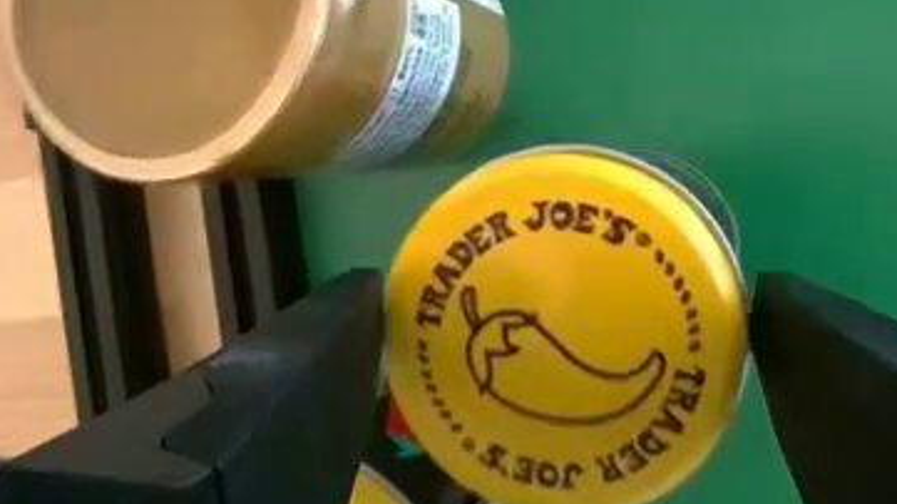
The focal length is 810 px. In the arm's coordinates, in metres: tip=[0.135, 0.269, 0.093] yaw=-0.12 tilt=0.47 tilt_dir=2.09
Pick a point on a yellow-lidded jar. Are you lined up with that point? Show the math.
Yellow-lidded jar: pixel (570, 368)
Spot straight below the gripper: (551, 312)
Error right in the image ≈ 0.005 m
Error up in the image ≈ -0.004 m
Image right, in the arm's axes = (cos(yaw), sin(yaw)) = (cos(-0.12), sin(-0.12)) = (0.993, -0.120)
Image up, in the arm's axes = (-sin(yaw), cos(yaw)) = (0.120, 0.993)
Move = error right × image right + error up × image up = 0.005 × (0.993, -0.120) + (-0.004) × (0.120, 0.993) = (0.004, -0.005) m
Target = tip + move = (0.135, 0.269) + (0.004, -0.005) = (0.139, 0.264) m
Length of the move = √(0.004² + (-0.005)²) = 0.006 m
Lined up (within 0.02 m)? 0.006 < 0.02, so yes
